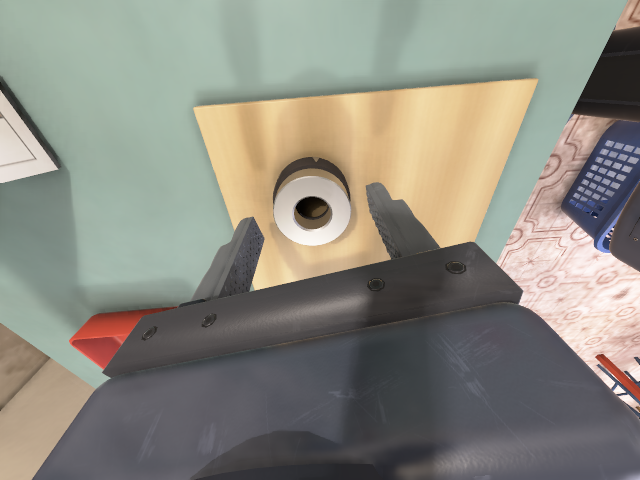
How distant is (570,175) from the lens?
1.091 m

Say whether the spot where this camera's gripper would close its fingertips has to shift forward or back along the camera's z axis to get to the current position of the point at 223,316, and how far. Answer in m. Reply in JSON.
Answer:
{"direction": "back", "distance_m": 0.087}

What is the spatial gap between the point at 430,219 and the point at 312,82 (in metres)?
0.141

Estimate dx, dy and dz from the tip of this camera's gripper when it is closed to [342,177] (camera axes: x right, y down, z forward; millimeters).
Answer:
(21, -26, 4)

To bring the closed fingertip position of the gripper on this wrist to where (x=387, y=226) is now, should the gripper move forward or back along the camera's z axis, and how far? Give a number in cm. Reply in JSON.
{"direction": "back", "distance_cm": 5.2}

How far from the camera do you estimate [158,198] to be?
7.38 inches

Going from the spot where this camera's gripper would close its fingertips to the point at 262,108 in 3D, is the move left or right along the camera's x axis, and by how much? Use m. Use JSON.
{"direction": "left", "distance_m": 0.031}

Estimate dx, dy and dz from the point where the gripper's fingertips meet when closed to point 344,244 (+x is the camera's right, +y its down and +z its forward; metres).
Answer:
(0.028, 0.022, 0.055)

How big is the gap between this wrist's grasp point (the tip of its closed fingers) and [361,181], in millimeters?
51

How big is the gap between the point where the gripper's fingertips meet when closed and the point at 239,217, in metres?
0.072

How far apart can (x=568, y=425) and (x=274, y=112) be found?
17.2 centimetres

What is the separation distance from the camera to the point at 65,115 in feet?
0.498

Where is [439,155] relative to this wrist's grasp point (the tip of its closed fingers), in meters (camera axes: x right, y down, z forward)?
(0.093, -0.044, 0.011)

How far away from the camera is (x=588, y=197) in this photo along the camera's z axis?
103.8 centimetres

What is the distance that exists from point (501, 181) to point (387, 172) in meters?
0.100

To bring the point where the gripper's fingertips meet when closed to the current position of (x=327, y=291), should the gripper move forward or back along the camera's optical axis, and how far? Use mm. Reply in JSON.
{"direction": "back", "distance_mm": 91}

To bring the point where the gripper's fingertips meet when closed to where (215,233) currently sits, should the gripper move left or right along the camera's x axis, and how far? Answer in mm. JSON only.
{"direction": "left", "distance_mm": 91}

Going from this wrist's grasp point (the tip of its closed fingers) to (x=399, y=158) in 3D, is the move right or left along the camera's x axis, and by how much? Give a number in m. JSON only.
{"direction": "right", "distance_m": 0.064}

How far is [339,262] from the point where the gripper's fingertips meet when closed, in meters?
0.082

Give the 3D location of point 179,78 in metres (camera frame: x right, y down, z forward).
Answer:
(-0.088, -0.102, 0.142)
